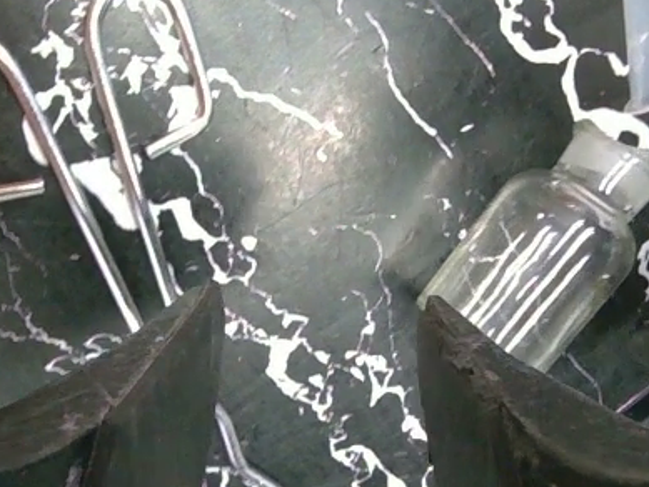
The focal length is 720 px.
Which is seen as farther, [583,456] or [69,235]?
[69,235]

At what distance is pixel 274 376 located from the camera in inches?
9.31

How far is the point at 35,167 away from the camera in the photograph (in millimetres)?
199

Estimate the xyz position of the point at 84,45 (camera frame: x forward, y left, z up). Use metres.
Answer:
(0.194, 0.065, 0.054)

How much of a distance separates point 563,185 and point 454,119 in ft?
0.131

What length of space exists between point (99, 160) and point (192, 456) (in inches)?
4.56

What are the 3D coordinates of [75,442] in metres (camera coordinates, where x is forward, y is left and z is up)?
(0.074, 0.025, -0.020)

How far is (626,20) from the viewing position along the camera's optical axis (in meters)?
0.231

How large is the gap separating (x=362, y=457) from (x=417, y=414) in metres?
0.024

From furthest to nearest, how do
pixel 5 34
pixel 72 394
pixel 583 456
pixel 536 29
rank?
pixel 536 29
pixel 5 34
pixel 72 394
pixel 583 456

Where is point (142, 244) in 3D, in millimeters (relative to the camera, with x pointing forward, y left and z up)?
(212, 53, 0)

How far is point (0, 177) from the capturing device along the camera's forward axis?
0.647 feet

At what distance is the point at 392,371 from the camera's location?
0.249 metres

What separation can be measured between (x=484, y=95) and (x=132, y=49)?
111 mm

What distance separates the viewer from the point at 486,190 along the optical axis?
0.242 m

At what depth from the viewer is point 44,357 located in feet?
0.699

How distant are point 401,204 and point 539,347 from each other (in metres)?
0.062

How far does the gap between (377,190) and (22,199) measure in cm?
10.5

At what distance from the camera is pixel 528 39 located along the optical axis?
0.231 m

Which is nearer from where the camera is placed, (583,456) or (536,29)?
(583,456)

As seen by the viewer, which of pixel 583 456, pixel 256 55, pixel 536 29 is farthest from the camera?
pixel 536 29

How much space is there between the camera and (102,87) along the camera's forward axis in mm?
195

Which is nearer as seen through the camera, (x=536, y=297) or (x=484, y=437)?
(x=484, y=437)
